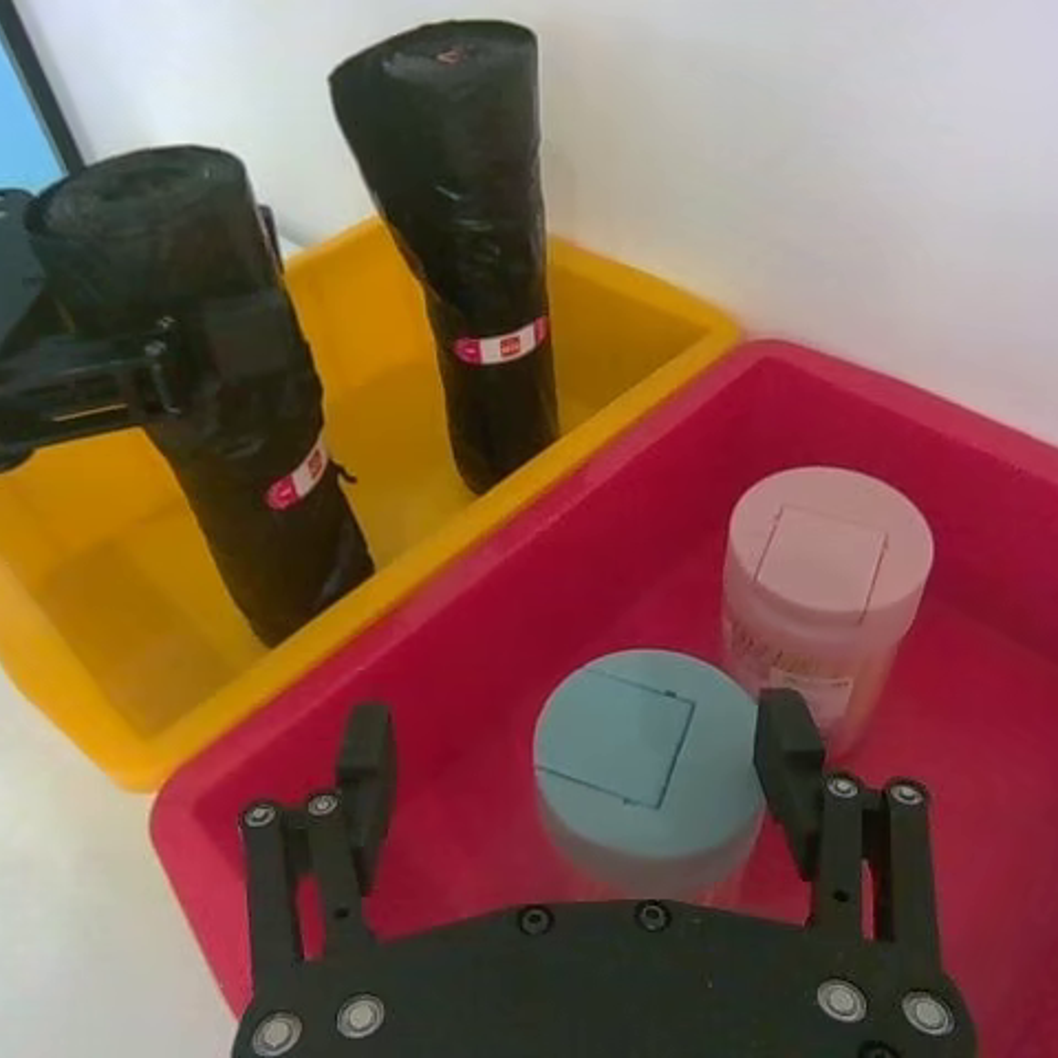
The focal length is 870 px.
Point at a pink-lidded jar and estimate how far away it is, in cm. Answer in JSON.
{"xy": [825, 574], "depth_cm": 20.8}
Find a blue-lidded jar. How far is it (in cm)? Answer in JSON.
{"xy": [649, 794], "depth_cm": 17.2}
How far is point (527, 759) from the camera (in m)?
0.27
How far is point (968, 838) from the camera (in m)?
0.24
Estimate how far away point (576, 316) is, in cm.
35.2
